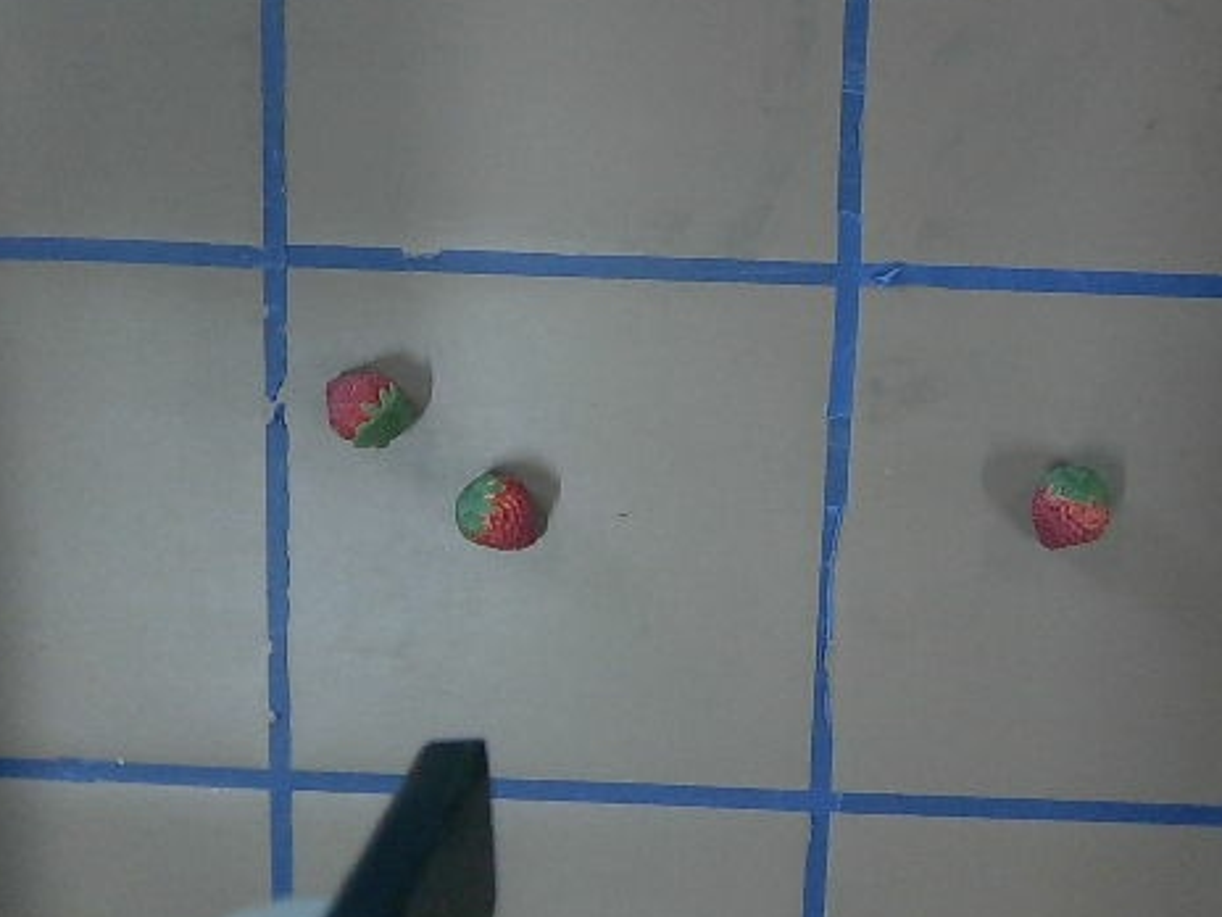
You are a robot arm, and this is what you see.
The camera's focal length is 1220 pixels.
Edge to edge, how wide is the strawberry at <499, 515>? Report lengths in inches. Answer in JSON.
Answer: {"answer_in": 1.3}
